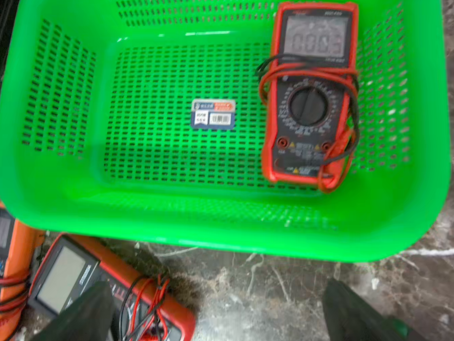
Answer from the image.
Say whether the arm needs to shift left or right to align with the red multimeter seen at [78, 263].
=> left
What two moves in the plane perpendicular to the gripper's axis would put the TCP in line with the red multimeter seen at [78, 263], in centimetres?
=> 15.8 left / 12.0 down
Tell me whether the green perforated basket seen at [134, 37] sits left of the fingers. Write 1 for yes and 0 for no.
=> 1
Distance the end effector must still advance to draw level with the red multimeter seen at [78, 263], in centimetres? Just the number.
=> 11.9
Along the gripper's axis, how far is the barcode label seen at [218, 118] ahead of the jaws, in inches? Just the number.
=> 8.3
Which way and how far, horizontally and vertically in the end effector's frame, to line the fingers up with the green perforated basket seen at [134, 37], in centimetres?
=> 11.4 left / 9.4 up
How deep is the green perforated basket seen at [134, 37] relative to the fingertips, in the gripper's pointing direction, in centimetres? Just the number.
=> 28.6
